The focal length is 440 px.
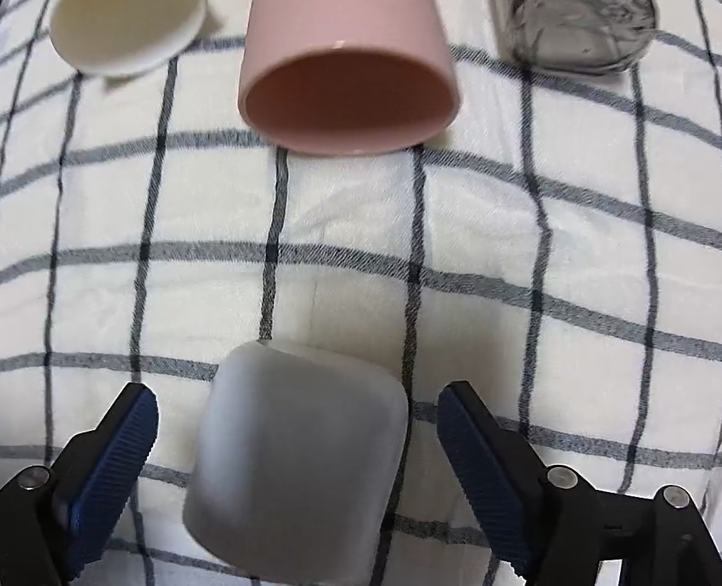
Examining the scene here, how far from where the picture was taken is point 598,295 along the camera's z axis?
0.545ft

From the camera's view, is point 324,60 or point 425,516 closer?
point 324,60

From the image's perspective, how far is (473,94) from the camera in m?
0.17

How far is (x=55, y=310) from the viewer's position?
0.18 m

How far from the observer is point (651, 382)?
0.16 metres

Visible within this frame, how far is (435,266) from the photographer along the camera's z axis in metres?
0.17

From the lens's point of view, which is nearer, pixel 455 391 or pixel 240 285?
pixel 455 391

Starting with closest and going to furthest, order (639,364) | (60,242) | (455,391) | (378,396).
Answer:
1. (455,391)
2. (378,396)
3. (639,364)
4. (60,242)

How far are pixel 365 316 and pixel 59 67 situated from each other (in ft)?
0.75

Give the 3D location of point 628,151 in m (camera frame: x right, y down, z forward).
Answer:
(0.124, -0.061, 0.165)

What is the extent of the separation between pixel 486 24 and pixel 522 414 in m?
0.17

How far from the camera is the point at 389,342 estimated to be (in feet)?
0.56

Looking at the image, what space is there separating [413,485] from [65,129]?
9.76 inches

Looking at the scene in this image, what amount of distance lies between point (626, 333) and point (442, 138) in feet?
0.38

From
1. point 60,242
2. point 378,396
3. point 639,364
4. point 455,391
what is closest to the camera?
point 455,391

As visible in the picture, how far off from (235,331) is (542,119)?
16.1 cm

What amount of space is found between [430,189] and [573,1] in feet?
0.32

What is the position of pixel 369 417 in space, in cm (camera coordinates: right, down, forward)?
(0.3, 3.9, 13.3)

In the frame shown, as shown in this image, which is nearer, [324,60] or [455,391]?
[455,391]

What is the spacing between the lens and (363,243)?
173 mm

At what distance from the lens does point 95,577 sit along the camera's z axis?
17.9 cm

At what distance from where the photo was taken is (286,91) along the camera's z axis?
0.15 meters

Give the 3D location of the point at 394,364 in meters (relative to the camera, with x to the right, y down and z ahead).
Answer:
(0.013, 0.028, 0.171)
